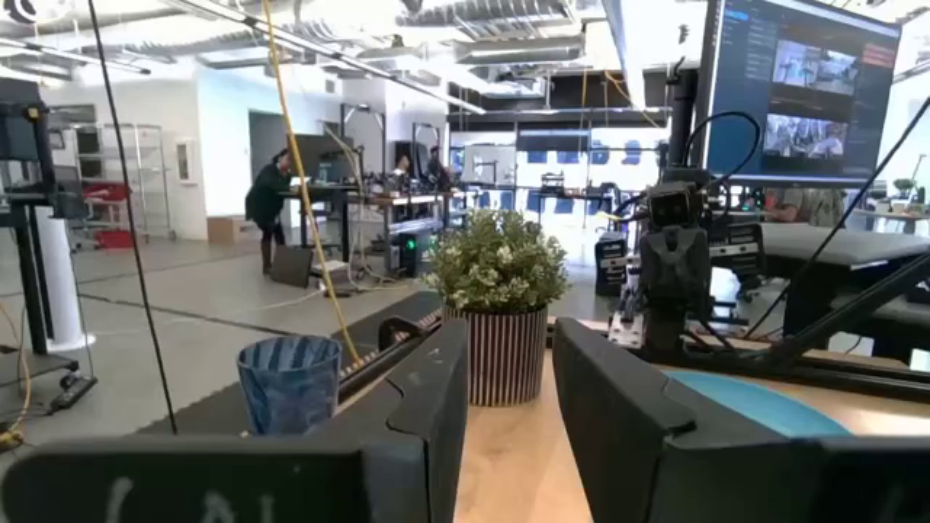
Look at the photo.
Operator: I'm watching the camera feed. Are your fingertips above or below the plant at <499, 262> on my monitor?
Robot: The fingertips appear below the plant at <499, 262> in the camera image.
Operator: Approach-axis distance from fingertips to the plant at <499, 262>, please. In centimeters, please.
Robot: I'd say 41.3 cm.
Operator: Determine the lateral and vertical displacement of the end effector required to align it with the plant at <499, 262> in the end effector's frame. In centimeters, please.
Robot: It's 2.3 cm right and 12.5 cm down in the gripper's frame.
